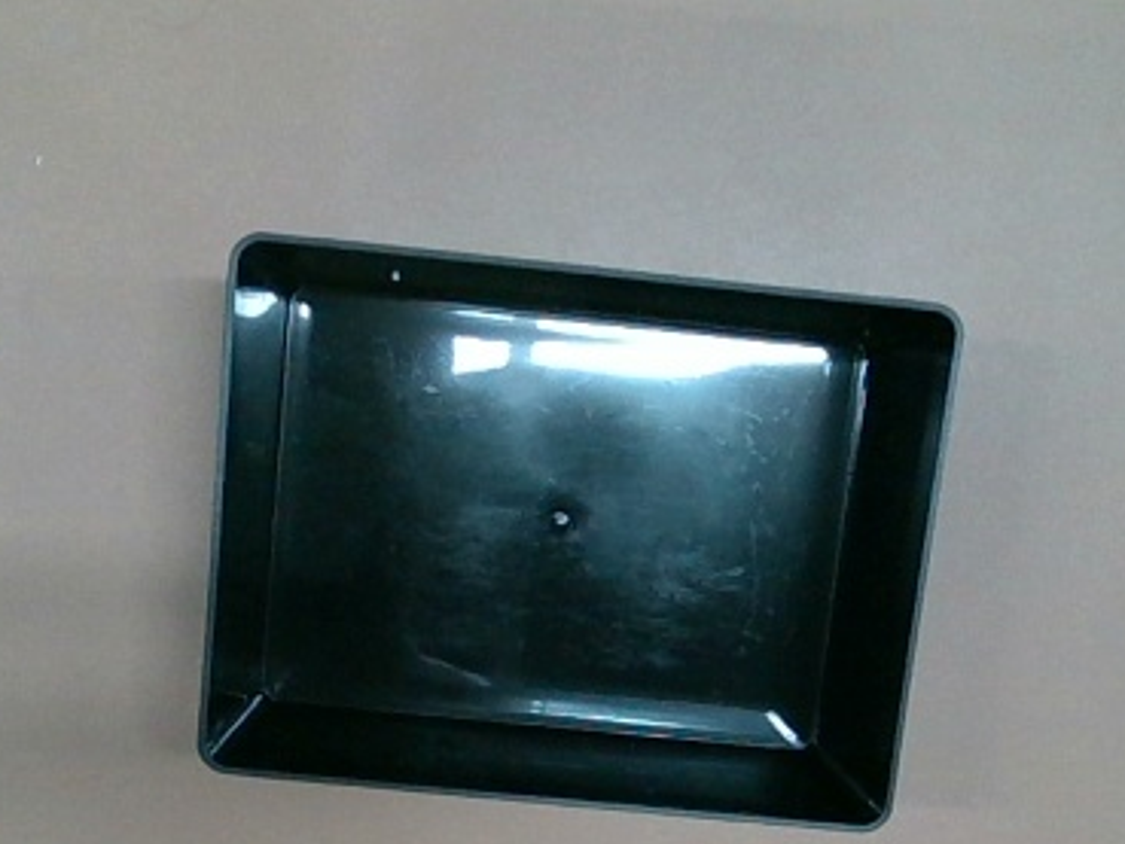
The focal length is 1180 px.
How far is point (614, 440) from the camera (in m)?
0.625
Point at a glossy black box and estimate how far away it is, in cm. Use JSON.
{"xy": [568, 534], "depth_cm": 63.3}
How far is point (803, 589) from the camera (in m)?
0.636
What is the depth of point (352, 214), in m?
0.611
